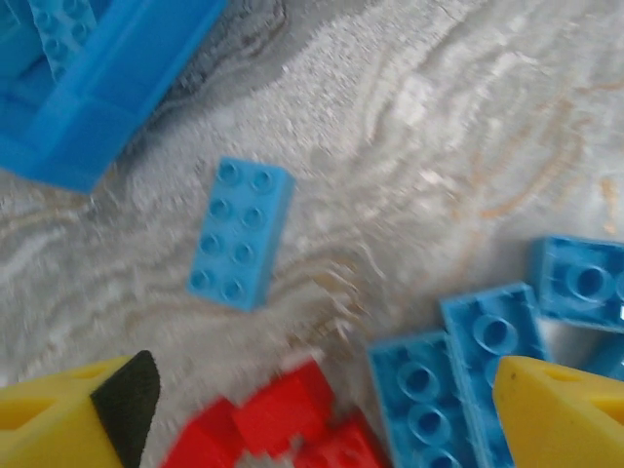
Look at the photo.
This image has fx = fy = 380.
From the camera's view, to catch the light blue lego at pixel (x=577, y=273) before it topples sideways into the blue brick at pixel (x=250, y=197), put the support on its left or right side?
Left
In the camera image, the light blue lego at pixel (x=577, y=273) is absent from which side of the blue brick at pixel (x=250, y=197): right or left?
Left
